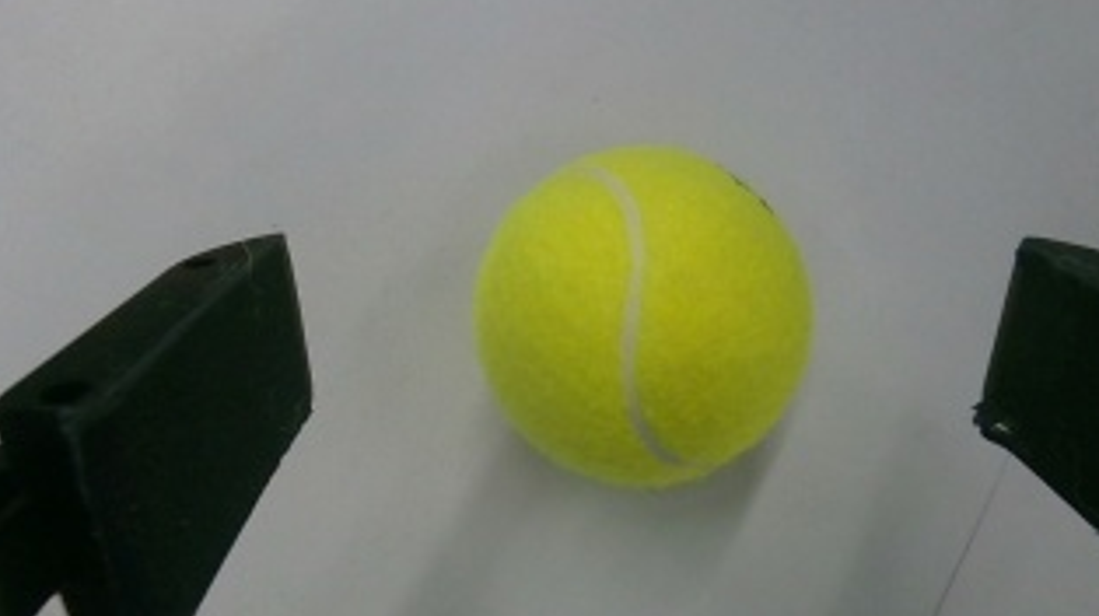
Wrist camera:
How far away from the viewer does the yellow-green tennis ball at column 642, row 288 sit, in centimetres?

About 12.2cm.

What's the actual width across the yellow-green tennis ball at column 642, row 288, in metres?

About 0.060m.

